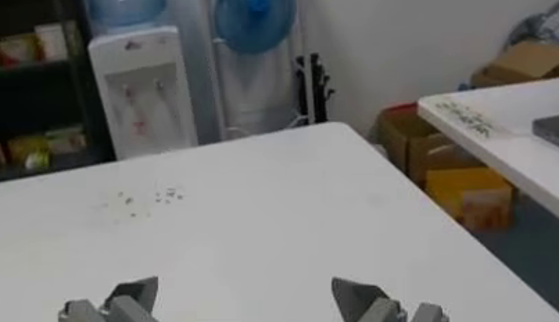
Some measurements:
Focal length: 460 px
camera depth of the surface at (75, 176) (mm): 660
line length the surface at (294, 32) to the surface at (229, 195) (mm): 1443
foreground pick, the surface at (294, 32) vs the surface at (99, 200): surface at (99, 200)
sensor-to-surface at (17, 244) distance (mm): 496
distance from camera to the surface at (548, 157) (mm): 471
